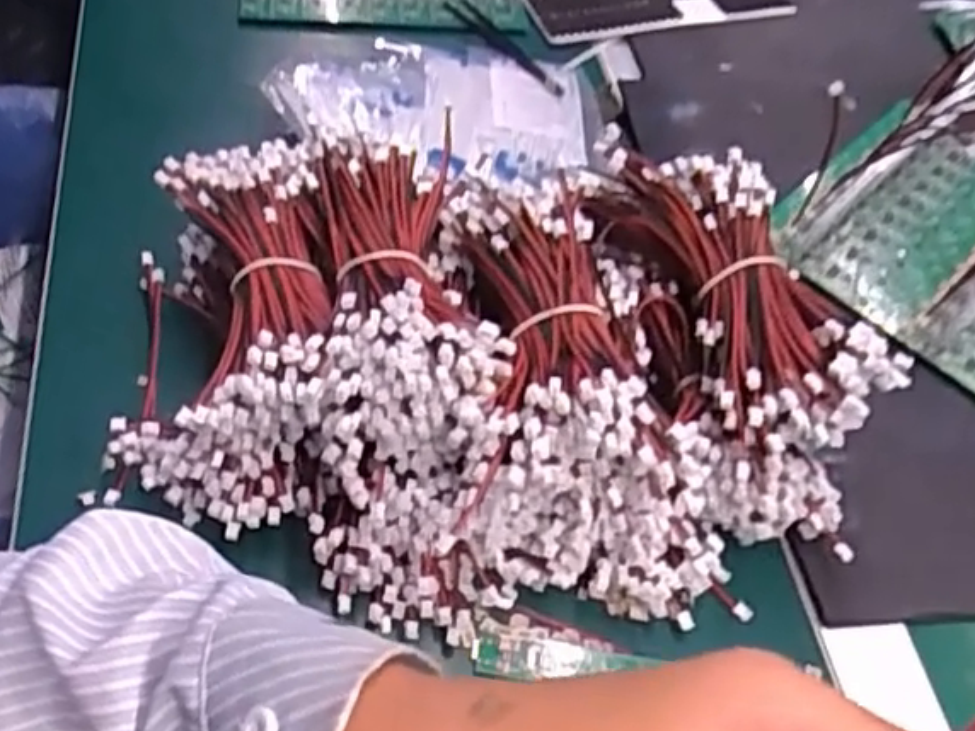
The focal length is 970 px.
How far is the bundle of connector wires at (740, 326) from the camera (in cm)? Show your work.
Endpoints: (678, 156), (847, 559)
Actual size ≈ 20.8 cm
Apparent size = √((847 - 678)² + (559 - 156)²) = 437 px
Distance from the camera = focal length · actual size / apparent size = 970 · 20.8 / 437 = 46.2 cm
